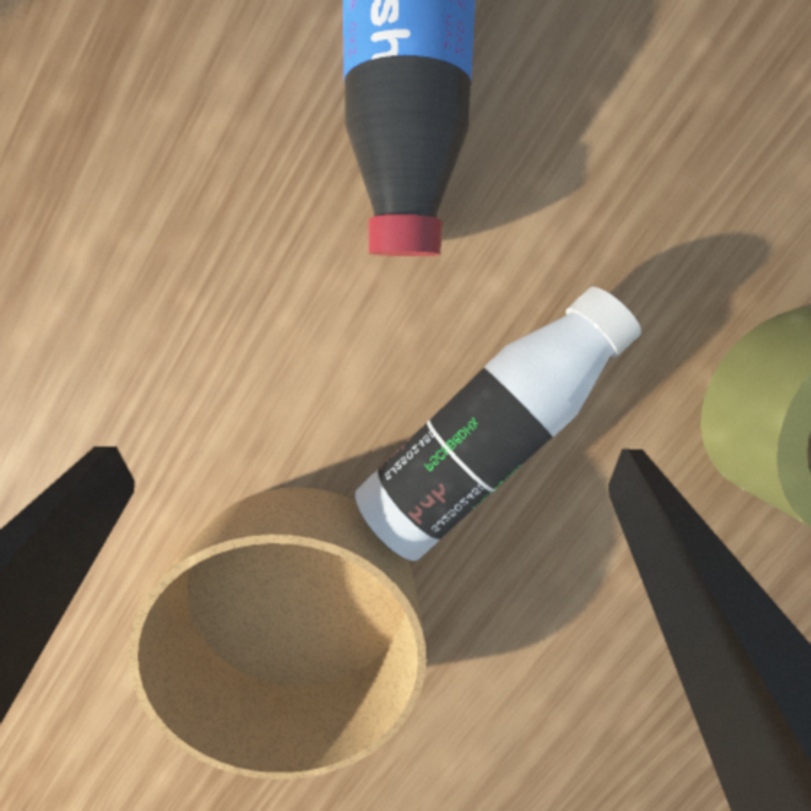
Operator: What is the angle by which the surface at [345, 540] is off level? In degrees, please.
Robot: 90 degrees
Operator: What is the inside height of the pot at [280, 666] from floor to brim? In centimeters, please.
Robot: 4.8 cm
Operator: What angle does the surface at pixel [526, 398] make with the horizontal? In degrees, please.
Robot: 17 degrees
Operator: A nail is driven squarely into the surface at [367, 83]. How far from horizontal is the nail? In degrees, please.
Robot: 51 degrees
